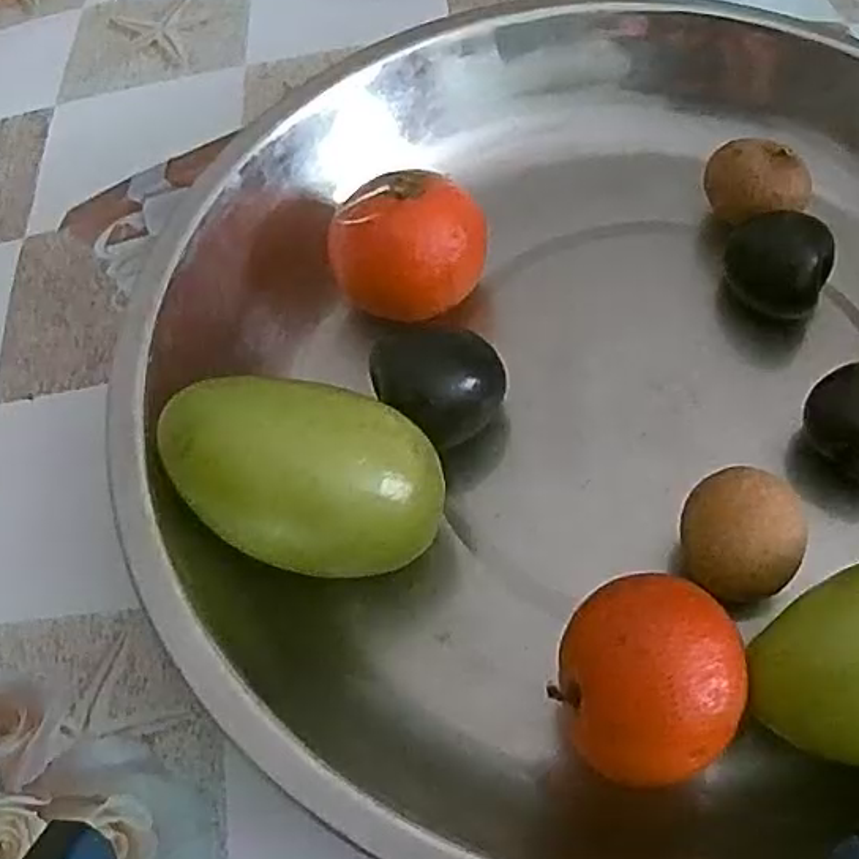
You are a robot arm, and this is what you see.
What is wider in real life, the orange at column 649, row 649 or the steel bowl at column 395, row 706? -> steel bowl
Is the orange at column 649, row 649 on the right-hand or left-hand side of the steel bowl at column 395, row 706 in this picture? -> right
